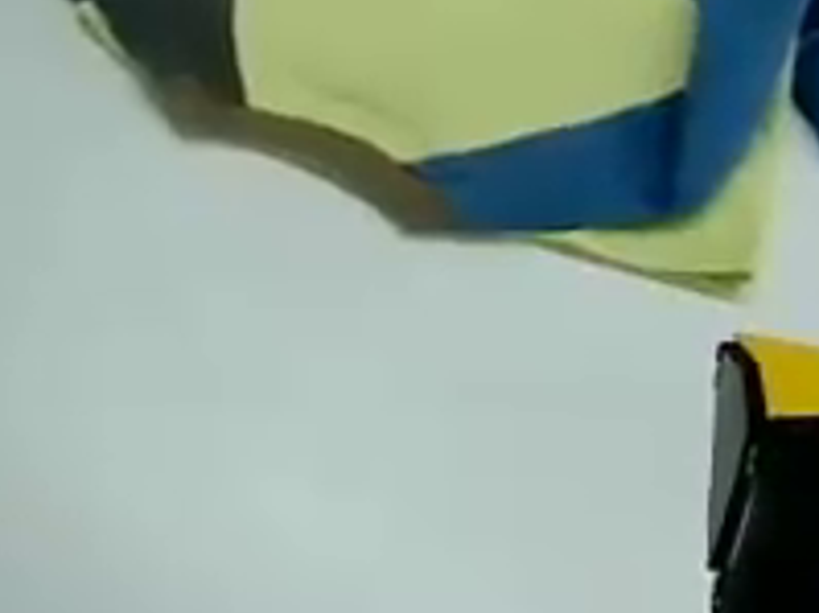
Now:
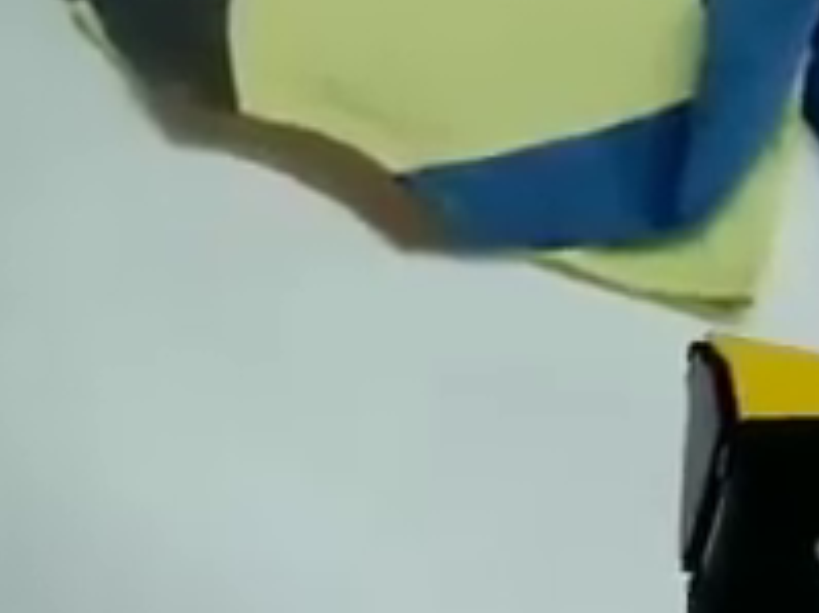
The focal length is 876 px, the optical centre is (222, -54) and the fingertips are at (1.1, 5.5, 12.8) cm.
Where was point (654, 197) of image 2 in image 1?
[652, 181]
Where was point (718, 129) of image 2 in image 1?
[710, 116]
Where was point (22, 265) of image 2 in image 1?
[35, 260]
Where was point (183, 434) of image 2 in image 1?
[203, 418]
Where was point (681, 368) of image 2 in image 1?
[710, 367]
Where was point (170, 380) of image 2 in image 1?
[189, 367]
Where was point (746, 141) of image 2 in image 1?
[739, 127]
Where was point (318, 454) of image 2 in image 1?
[338, 435]
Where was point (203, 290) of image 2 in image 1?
[218, 279]
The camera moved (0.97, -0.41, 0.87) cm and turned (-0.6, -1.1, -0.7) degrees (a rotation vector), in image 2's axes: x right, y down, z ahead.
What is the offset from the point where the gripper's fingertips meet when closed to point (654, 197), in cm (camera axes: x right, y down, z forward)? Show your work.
In image 1: (652, 181)
Lens distortion: too large to triangulate
Depth ≈ 30.0 cm
Right of the camera ≈ 16.7 cm
Down from the camera ≈ 9.7 cm
Offset = (right, down, depth) - fingertips = (16.7, 9.7, 30.0) - (1.1, 5.5, 12.8) = (15.6, 4.2, 17.2) cm
Is that point where the fingertips would close? no
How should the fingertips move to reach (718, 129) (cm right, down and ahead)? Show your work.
In image 1: (710, 116)
Lens distortion: too large to triangulate
Depth ≈ 30.8 cm
Right of the camera ≈ 20.0 cm
Down from the camera ≈ 7.4 cm
Offset = (right, down, depth) - fingertips = (20.0, 7.4, 30.8) - (1.1, 5.5, 12.8) = (18.9, 1.9, 18.0) cm
Is that point where the fingertips would close? no
